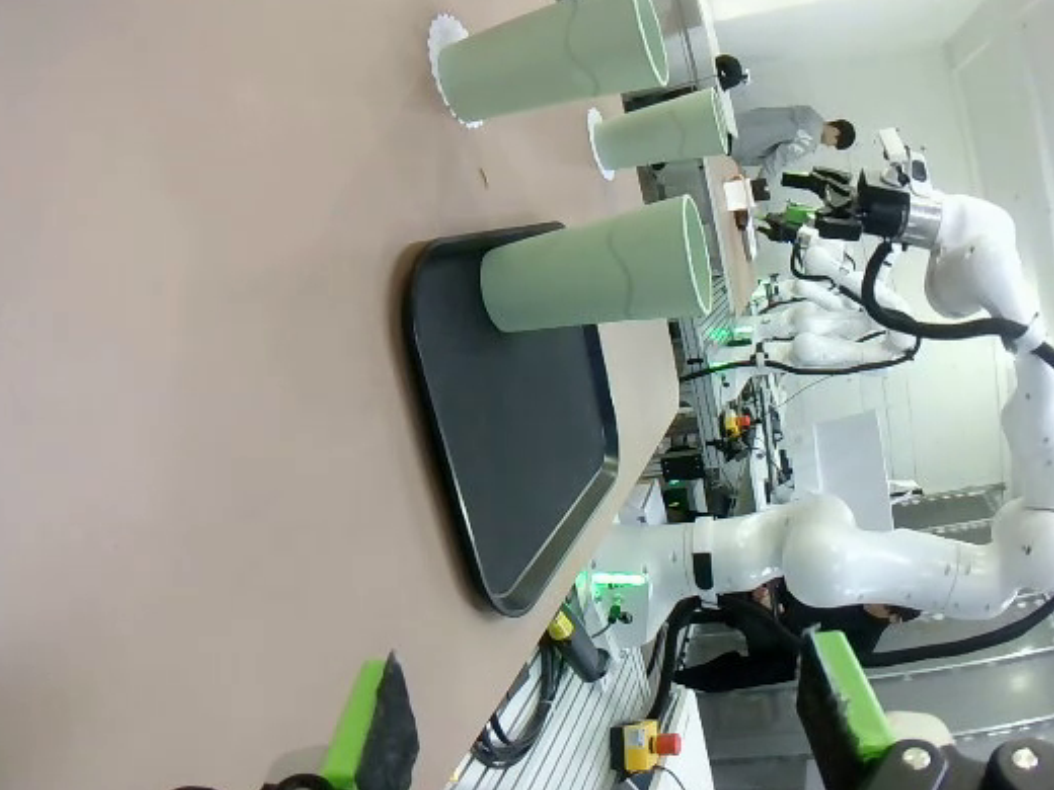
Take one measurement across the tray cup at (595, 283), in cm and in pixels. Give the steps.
True span ≈ 6.8 cm
Opposite edges: (588, 225), (600, 322)
Span in the image = √((600 − 588)² + (322 − 225)²) = 98 px
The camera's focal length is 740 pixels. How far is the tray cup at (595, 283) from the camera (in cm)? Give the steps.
Depth = focal length × true span ÷ span in the image = 740 × 6.8 ÷ 98 = 51.3 cm
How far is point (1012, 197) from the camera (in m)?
4.070
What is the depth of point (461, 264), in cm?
50.2
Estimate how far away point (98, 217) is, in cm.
22.2
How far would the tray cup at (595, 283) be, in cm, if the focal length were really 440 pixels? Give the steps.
Depth = focal length × true span ÷ span in the image = 440 × 6.8 ÷ 98 = 30.5 cm
